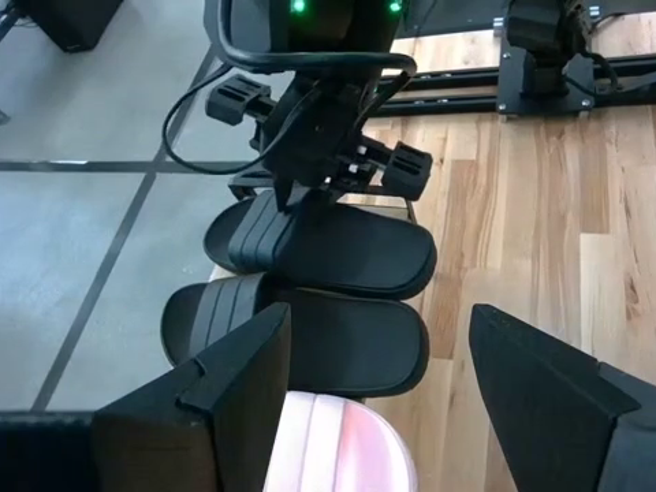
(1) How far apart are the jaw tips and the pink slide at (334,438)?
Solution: Approximately 23.9 cm.
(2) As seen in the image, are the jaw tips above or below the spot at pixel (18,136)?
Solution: Below.
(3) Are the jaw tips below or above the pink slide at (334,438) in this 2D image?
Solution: Above.
